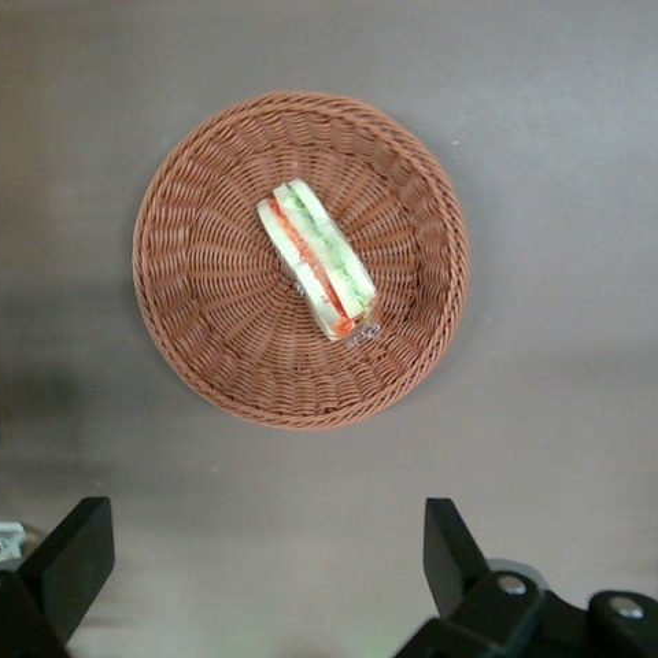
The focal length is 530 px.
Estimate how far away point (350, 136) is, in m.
0.449
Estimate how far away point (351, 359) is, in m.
0.522
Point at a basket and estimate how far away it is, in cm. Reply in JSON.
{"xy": [213, 280], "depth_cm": 51.5}
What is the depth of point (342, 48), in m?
0.463
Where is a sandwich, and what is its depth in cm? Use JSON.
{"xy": [321, 261], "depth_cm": 41.9}
